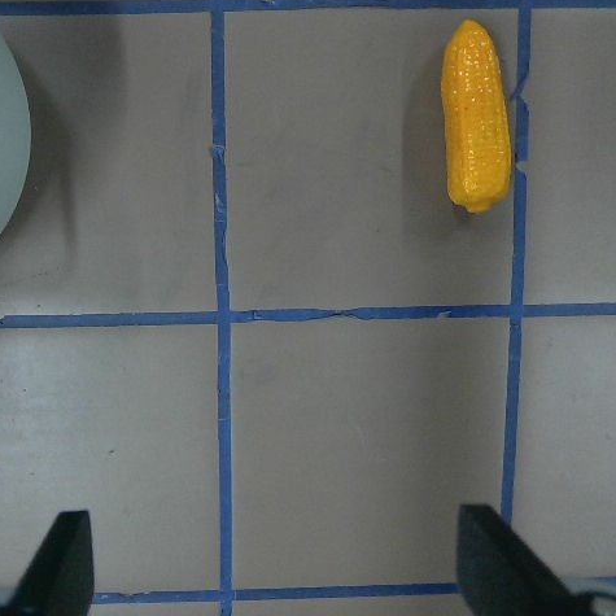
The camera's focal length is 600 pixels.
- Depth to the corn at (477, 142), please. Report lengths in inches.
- ~16.8 in
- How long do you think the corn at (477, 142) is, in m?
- ~0.139 m
